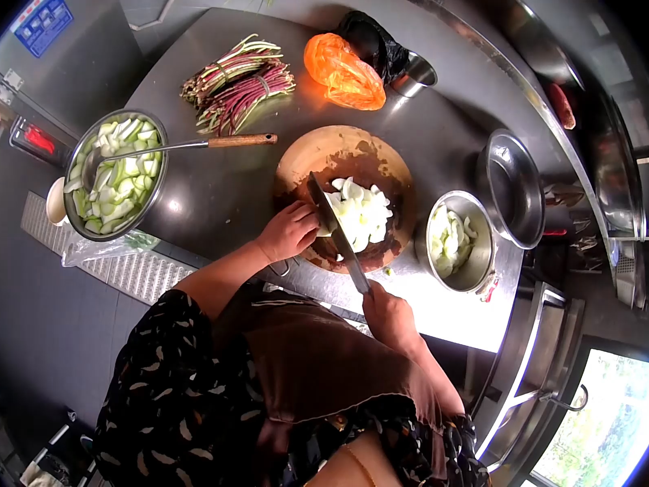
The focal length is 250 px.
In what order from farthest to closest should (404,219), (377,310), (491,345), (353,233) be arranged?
(491,345) > (404,219) > (353,233) > (377,310)

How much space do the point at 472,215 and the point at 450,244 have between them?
0.370 ft

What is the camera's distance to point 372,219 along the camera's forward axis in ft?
1.695

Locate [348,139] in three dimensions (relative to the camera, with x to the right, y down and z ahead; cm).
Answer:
(5.7, -23.5, 53.0)

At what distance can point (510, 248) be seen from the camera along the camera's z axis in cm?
74.0

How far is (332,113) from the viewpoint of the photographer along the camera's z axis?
589 millimetres

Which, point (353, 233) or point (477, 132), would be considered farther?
point (477, 132)

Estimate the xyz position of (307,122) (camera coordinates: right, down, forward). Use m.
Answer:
(-0.038, -0.299, 0.563)

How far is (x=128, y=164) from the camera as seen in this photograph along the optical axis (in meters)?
0.347

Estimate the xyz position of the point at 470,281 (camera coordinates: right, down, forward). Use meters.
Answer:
(0.407, 0.098, 0.602)

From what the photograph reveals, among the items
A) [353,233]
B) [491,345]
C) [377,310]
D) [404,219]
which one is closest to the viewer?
[377,310]

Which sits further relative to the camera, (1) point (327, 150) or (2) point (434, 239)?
(2) point (434, 239)

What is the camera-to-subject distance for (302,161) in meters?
0.497

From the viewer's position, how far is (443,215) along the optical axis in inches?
23.19

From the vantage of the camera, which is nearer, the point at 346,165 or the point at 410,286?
the point at 346,165

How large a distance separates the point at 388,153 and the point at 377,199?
129mm

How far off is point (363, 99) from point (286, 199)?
365mm

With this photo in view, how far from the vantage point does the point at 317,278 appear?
0.536 m

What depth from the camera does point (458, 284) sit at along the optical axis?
2.081 feet

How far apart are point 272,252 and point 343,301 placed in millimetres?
219

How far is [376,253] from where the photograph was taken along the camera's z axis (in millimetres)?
533

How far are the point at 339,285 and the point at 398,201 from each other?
23.5 centimetres

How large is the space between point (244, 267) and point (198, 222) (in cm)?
17.9
